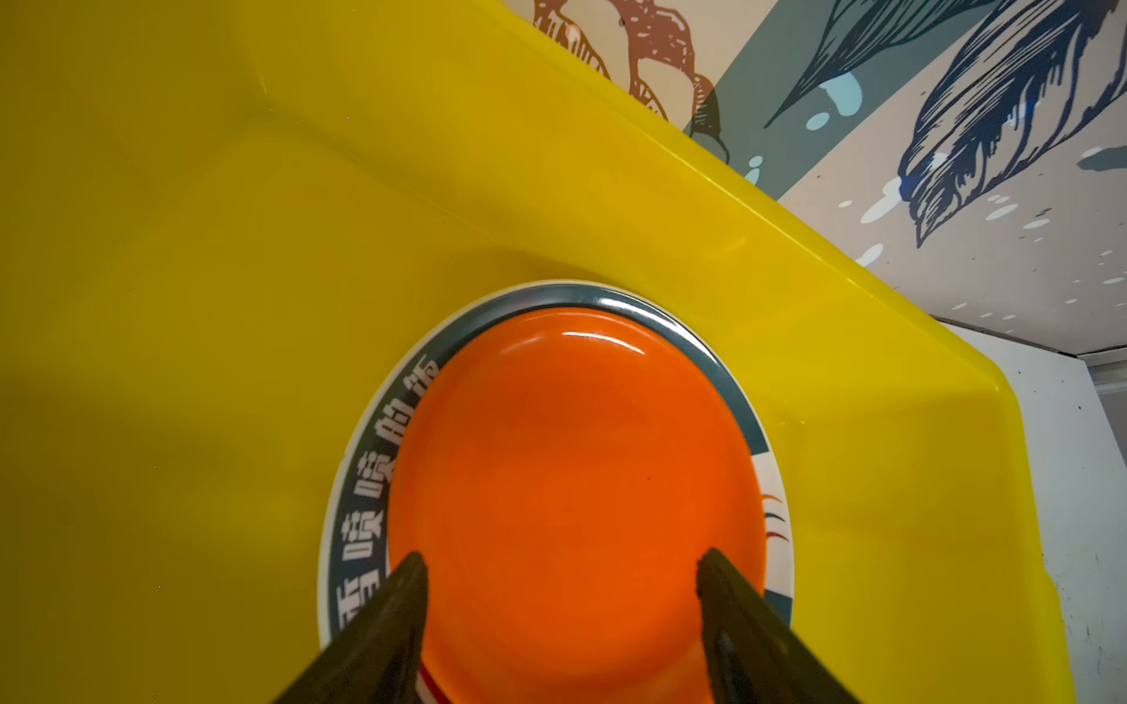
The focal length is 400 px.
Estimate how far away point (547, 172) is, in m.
0.158
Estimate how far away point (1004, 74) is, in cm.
18.3
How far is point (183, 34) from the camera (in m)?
0.130
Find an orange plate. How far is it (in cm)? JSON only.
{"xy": [573, 464], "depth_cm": 16.1}
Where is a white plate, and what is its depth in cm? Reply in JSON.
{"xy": [365, 487], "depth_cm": 13.5}
